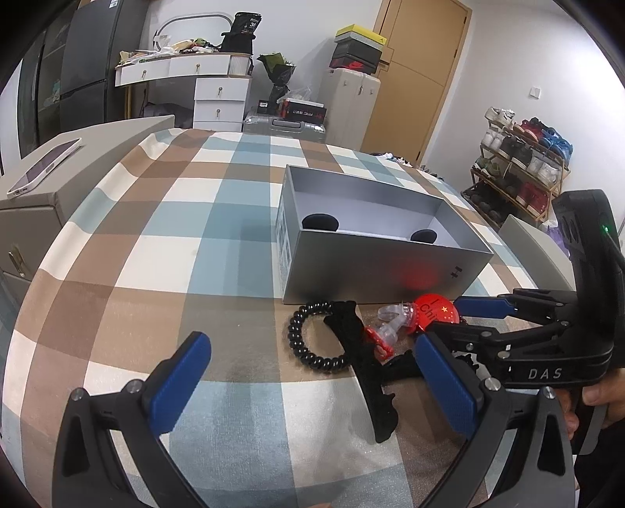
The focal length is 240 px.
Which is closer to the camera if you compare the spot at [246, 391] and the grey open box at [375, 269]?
spot at [246, 391]

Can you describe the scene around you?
You are looking across a bed-like or table-like surface covered in a checked cloth of brown, white and blue, with a few small items on it and a hand-held gripper at the right. Behind it are a white desk with drawers, a tan door and a rack full of shoes against pale walls.

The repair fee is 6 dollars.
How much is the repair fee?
6 dollars

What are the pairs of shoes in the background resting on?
A shoe rack

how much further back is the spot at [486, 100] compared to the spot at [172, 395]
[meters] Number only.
1.207

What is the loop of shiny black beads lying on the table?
A beaded bracelet

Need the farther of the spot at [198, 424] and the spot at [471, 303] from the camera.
spot at [471, 303]

